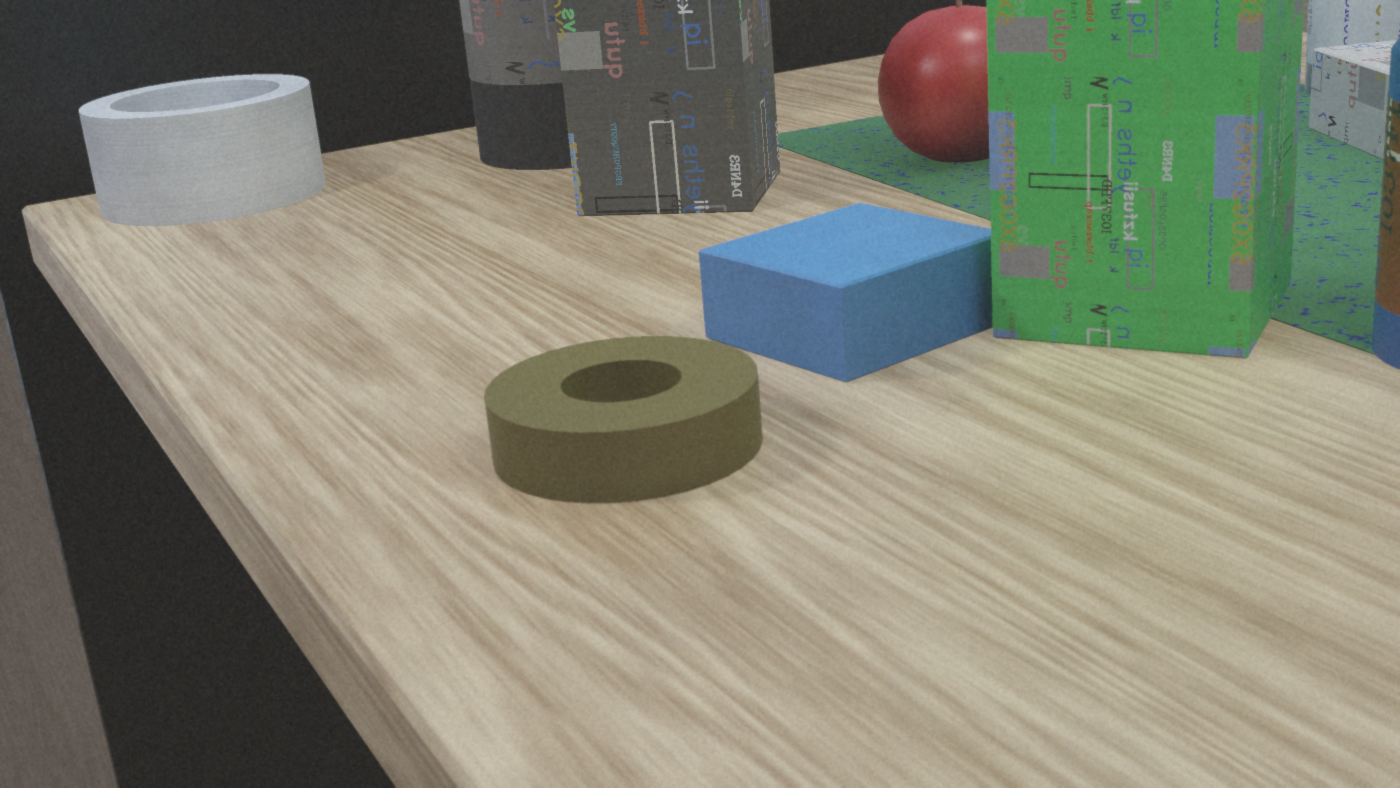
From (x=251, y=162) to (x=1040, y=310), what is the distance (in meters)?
0.392

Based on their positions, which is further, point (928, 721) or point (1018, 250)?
point (1018, 250)

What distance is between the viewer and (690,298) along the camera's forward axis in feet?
1.835

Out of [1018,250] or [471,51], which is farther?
[471,51]

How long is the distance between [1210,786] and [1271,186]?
0.241 metres

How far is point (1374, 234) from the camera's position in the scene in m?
0.563

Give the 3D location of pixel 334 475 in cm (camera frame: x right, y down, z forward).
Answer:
(-9.7, 2.2, 43.6)

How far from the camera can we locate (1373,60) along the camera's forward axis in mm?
669

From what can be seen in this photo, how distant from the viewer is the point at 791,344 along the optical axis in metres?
0.484

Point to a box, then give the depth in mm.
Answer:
(849, 289), 461 mm

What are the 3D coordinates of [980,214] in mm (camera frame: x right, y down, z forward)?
(107, -69, 629)

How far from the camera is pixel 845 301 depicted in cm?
46.1

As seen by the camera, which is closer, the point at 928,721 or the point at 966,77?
the point at 928,721

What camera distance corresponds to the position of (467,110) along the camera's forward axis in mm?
1007

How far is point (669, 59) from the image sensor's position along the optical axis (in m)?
0.647

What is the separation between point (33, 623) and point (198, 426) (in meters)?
2.067

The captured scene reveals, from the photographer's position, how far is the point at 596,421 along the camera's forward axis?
405mm

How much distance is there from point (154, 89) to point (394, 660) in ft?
1.720
